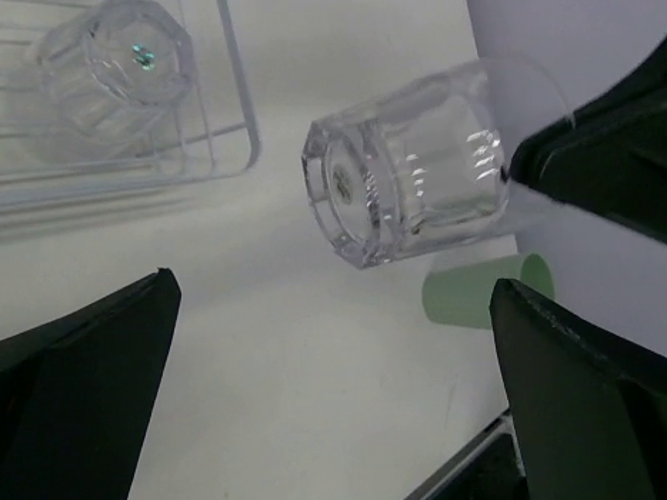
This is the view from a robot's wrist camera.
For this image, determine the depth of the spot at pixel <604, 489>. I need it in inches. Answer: 3.3 inches.
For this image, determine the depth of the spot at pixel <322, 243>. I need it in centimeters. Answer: 54.3 centimeters.
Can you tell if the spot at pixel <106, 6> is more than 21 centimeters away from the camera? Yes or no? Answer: Yes.
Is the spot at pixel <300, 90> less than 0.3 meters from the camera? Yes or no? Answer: No.
